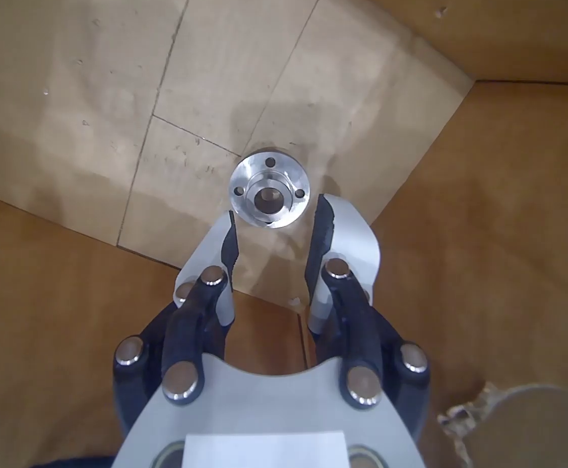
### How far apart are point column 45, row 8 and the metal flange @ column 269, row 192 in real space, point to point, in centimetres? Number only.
16.6

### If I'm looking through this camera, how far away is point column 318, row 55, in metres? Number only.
0.131

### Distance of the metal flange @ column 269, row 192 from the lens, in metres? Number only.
0.160

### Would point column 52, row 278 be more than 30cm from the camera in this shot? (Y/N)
N.

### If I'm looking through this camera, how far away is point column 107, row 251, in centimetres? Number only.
18.2

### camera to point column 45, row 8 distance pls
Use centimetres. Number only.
10.8

